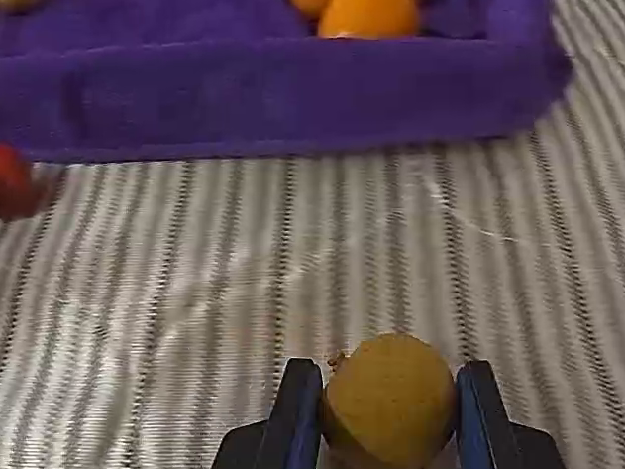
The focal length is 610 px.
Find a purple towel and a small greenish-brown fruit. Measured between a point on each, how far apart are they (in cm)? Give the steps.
Purple towel: pixel (148, 24), depth ≈ 23.3 cm
Small greenish-brown fruit: pixel (389, 396), depth ≈ 10.3 cm
Difference across the image ≈ 15.2 cm
Depth difference = 23.3 − 10.3 = 13.0 cm
Straight-line distance = √(difference across the image² + depth difference²) = √(15.2² + 13.0²) = 20.0 cm
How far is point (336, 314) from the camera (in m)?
0.15
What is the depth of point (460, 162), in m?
0.19
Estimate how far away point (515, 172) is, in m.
0.18
